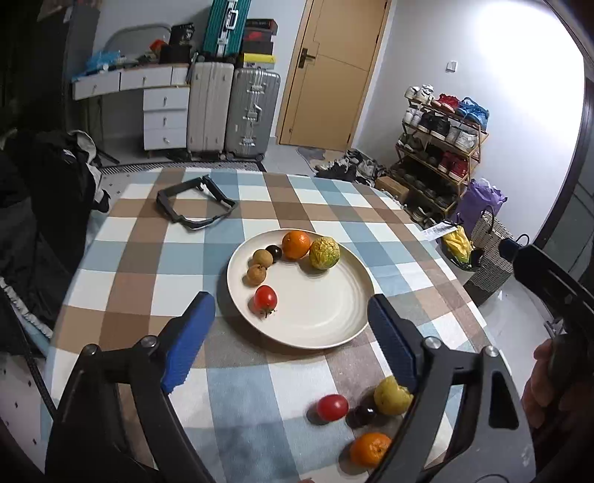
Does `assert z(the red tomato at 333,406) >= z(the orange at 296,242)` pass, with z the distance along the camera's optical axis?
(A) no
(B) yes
(A) no
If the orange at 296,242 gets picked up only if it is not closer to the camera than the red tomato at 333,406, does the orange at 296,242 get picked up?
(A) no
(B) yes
(B) yes
